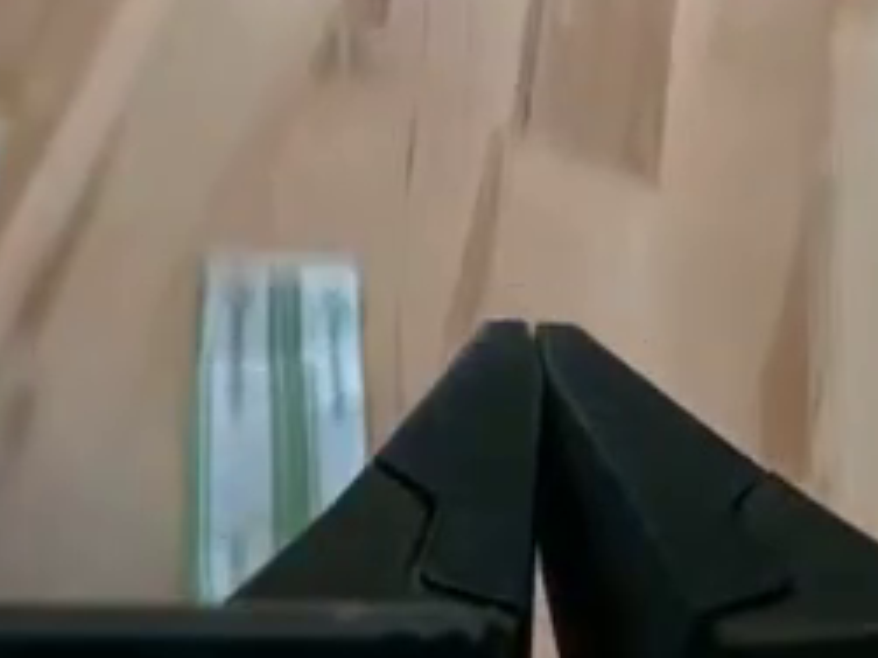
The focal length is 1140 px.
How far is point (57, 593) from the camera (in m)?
0.184
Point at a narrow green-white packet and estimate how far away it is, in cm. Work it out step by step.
Pixel: (285, 330)
Edges: (197, 430), (365, 430)
Span in pixels = 365 - 197 = 168 px
Actual span ≈ 3.1 cm
Depth = focal length · actual span / span in pixels = 1140 · 3.1 / 168 = 21.0 cm
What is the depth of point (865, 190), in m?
0.300
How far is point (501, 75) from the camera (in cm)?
27.7
